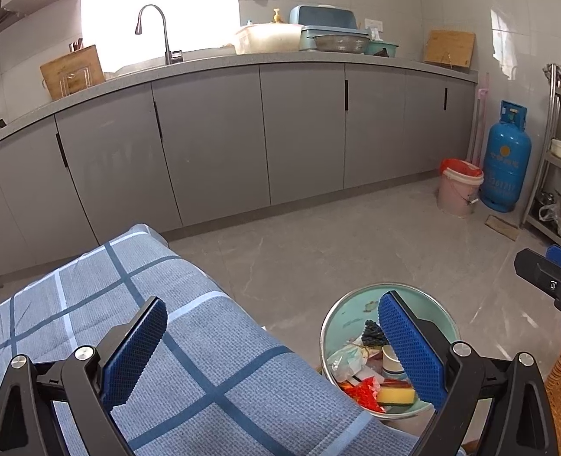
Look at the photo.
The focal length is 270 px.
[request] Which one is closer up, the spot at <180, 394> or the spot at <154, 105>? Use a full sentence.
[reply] The spot at <180, 394> and the spot at <154, 105> differ in depth, and the closer of them is the spot at <180, 394>.
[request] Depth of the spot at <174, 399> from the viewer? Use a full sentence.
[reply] The z-distance from the camera to the spot at <174, 399> is 18.8 cm.
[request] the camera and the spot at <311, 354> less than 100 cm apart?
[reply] yes
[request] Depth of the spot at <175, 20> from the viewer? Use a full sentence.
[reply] The spot at <175, 20> sits 107.6 cm from the camera.
